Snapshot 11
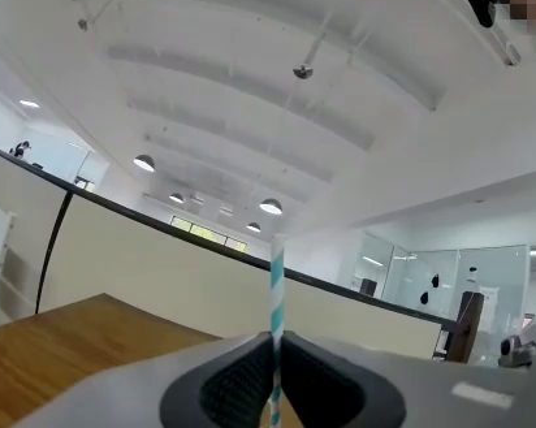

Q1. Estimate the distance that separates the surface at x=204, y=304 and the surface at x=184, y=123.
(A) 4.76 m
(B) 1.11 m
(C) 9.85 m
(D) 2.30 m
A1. (A) 4.76 m

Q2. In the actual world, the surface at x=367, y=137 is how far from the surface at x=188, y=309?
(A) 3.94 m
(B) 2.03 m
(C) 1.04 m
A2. (A) 3.94 m

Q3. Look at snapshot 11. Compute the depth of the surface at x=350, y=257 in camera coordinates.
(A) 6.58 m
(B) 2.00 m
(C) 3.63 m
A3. (C) 3.63 m

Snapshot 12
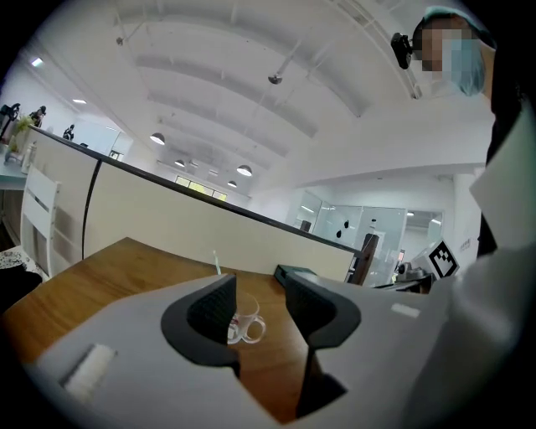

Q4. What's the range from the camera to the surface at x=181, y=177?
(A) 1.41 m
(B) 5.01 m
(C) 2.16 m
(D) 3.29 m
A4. (B) 5.01 m

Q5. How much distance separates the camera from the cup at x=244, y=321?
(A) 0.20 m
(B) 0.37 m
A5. (A) 0.20 m

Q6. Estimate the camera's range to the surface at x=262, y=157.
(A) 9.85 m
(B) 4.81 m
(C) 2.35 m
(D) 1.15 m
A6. (B) 4.81 m

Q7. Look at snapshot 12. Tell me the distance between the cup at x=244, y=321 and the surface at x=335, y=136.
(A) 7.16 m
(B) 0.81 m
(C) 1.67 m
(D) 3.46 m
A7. (D) 3.46 m

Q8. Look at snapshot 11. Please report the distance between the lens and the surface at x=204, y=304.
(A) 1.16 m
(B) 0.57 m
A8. (B) 0.57 m

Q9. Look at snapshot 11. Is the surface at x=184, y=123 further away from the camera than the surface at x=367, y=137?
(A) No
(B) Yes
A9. (B) Yes

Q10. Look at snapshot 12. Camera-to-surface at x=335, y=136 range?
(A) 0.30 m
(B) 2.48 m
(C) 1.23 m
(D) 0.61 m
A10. (B) 2.48 m

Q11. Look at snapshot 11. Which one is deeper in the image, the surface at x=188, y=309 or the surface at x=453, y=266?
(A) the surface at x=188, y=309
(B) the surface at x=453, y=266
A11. (B) the surface at x=453, y=266

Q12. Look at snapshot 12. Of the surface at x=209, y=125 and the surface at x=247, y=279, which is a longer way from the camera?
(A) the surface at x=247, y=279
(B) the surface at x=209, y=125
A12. (B) the surface at x=209, y=125

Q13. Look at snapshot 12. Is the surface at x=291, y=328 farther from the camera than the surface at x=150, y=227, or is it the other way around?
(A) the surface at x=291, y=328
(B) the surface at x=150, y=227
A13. (B) the surface at x=150, y=227

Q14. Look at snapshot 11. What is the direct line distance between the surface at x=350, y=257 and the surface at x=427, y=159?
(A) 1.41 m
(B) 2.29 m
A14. (B) 2.29 m

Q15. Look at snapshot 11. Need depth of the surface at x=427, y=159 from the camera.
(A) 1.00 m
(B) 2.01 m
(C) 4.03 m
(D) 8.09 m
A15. (B) 2.01 m

